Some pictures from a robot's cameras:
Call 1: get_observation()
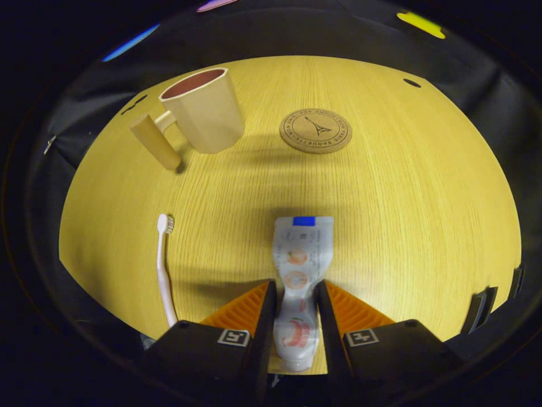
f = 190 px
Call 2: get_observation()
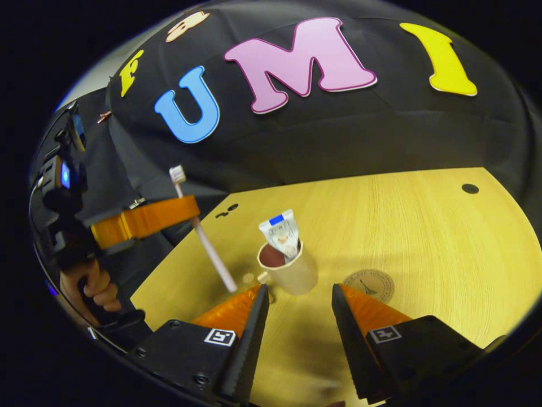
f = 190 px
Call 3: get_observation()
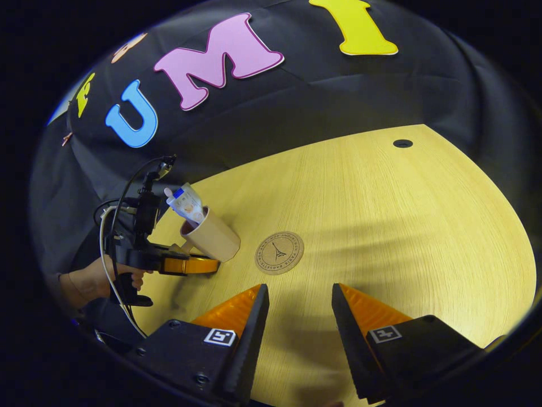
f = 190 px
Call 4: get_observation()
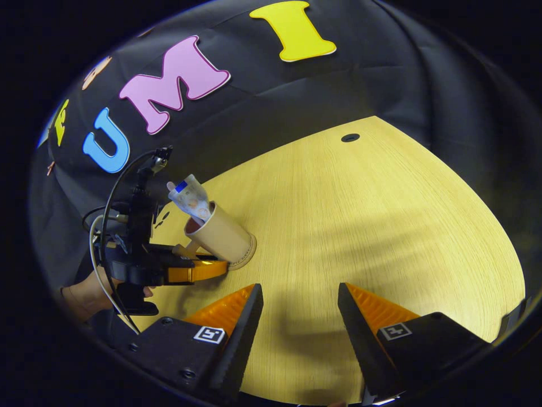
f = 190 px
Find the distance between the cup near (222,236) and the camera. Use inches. ~11.2 inches
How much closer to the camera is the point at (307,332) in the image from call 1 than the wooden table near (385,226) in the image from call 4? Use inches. 4.5 inches
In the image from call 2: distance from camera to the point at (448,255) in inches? ~7.5 inches
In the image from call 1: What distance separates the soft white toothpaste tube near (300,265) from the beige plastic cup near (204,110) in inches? ~7.7 inches
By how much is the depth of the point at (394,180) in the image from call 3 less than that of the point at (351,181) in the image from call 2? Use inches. 10.8 inches
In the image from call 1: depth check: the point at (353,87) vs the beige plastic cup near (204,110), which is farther the point at (353,87)
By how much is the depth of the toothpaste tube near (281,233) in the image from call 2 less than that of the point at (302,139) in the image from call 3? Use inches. 12.9 inches
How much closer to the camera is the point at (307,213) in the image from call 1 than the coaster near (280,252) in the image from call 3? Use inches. 4.8 inches
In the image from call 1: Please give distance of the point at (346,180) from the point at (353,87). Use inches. ~10.0 inches
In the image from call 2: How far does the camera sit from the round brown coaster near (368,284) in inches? ~9.6 inches
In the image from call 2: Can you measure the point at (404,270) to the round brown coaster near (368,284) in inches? ~2.8 inches
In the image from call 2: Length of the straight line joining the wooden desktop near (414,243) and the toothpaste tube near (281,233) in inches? ~10.2 inches
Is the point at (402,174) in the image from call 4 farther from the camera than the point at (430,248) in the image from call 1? yes
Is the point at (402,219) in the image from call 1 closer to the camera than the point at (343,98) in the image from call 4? yes
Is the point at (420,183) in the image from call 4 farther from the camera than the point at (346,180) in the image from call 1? yes
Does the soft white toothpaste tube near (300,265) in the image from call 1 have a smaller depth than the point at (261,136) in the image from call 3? yes
